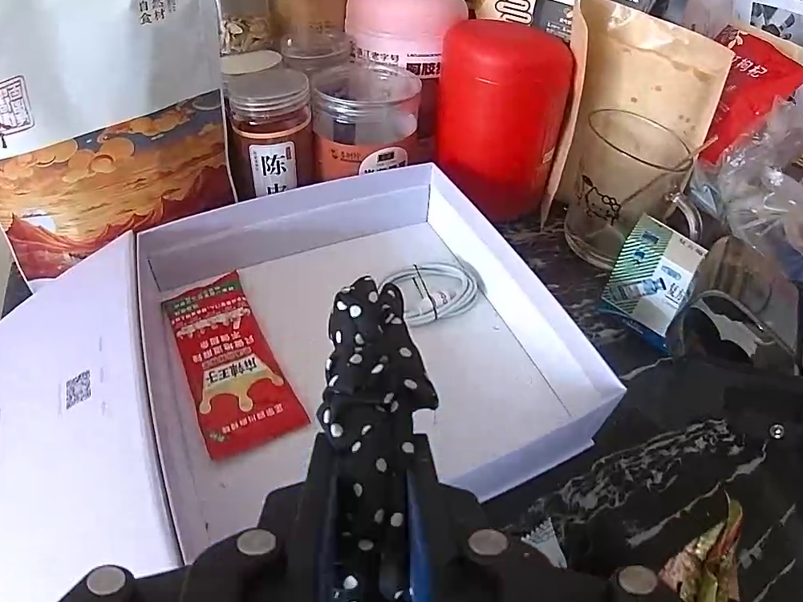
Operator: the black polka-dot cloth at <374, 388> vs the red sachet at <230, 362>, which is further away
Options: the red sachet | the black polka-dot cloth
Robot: the red sachet
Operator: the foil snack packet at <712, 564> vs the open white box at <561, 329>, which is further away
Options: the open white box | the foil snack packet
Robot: the open white box
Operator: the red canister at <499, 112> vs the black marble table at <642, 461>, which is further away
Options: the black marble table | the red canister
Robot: the red canister
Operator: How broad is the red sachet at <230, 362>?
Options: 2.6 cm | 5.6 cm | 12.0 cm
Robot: 5.6 cm
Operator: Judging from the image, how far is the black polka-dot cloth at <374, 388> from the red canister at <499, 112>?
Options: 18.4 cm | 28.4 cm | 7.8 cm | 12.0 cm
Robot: 28.4 cm
